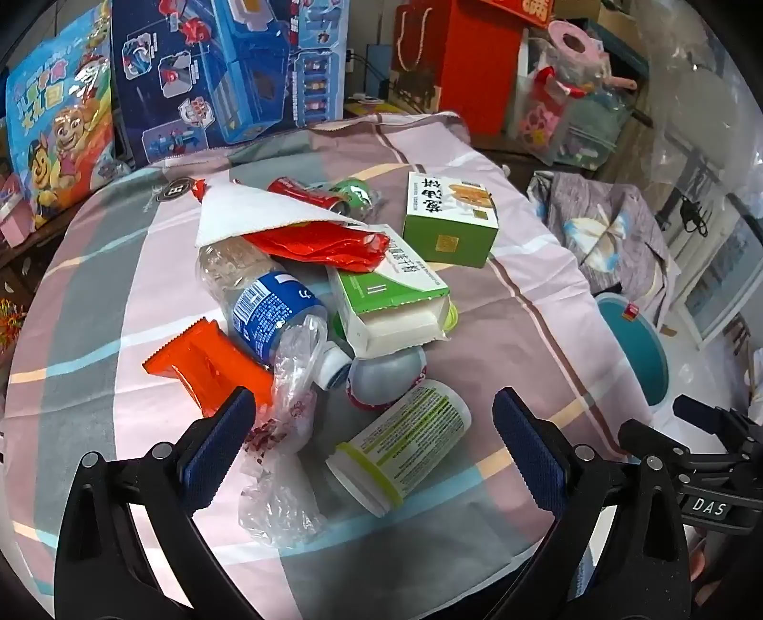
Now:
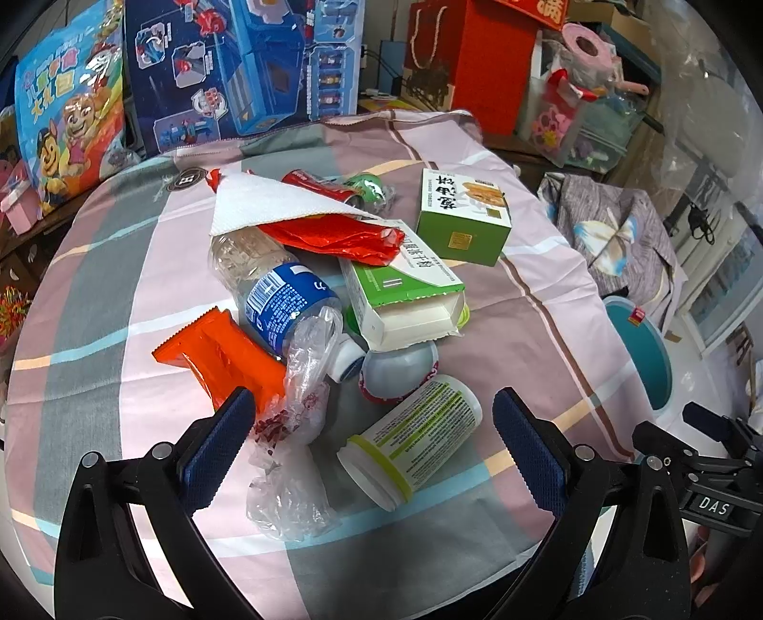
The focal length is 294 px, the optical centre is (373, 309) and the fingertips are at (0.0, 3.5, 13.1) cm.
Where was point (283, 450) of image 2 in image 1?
[273, 458]
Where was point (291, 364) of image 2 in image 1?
[277, 373]
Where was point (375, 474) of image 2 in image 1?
[363, 481]
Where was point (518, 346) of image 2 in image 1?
[509, 347]
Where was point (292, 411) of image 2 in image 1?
[279, 420]
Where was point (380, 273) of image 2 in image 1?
[365, 279]
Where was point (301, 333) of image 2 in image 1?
[286, 342]
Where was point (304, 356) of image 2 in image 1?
[290, 365]
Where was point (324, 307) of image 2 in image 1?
[308, 315]
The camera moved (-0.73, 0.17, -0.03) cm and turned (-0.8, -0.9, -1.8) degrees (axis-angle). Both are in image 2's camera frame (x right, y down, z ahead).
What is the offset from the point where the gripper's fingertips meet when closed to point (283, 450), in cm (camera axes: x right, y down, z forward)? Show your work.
In image 1: (273, 458)
Lens distortion: too large to triangulate
Depth ≈ 15.5 cm
Right of the camera ≈ -5.3 cm
Down from the camera ≈ 8.4 cm
Offset = (right, down, depth) - fingertips = (-5.3, 8.4, 15.5) - (0.0, 3.5, 13.1) = (-5.3, 4.9, 2.4) cm
Would closing now pinch that exact spot? no
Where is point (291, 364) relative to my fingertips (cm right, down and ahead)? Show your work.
In image 1: (277, 373)
Lens distortion: too large to triangulate
Depth ≈ 18.2 cm
Right of the camera ≈ -5.3 cm
Down from the camera ≈ 3.5 cm
Offset = (right, down, depth) - fingertips = (-5.3, 3.5, 18.2) - (0.0, 3.5, 13.1) = (-5.3, 0.0, 5.1) cm
Would closing now pinch that exact spot? no
